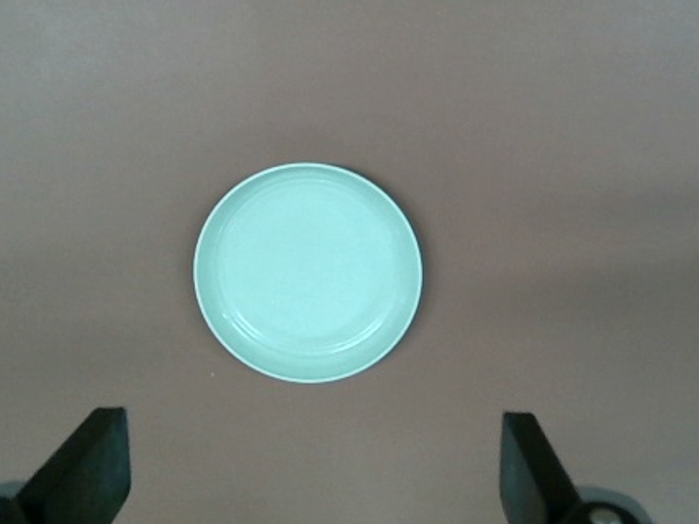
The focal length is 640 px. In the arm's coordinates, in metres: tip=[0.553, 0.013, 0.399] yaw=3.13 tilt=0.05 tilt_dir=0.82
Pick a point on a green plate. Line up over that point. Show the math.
Green plate: pixel (305, 254)
Going straight down, the gripper lands at: (361, 194)
Error right in the image ≈ -0.051 m
Error up in the image ≈ -0.056 m
Image right, in the arm's axes = (cos(yaw), sin(yaw)) = (cos(3.13), sin(3.13)) = (-1.000, 0.012)
Image up, in the arm's axes = (-sin(yaw), cos(yaw)) = (-0.012, -1.000)
Move = error right · image right + error up · image up = -0.051 · (-1.000, 0.012) + (-0.056) · (-0.012, -1.000) = (0.052, 0.055) m
Target = tip + move = (0.553, 0.013) + (0.052, 0.055) = (0.605, 0.068) m
Distance to move = √(0.052² + 0.055²) = 0.076 m
Lined up before moving (within 0.02 m)? 0.076 ≥ 0.02, so no
